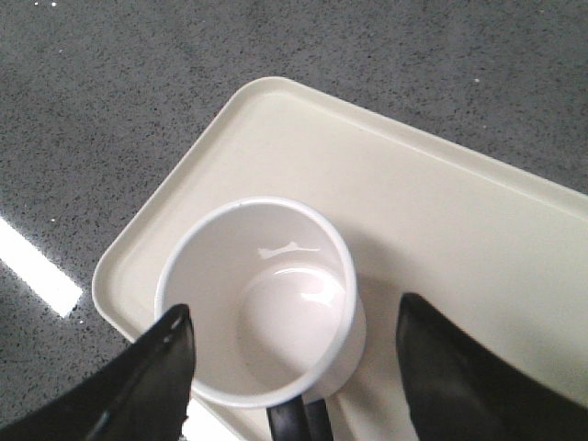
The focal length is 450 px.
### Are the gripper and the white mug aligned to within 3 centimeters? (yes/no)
No

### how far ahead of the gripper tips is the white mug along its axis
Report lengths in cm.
14.0 centimeters

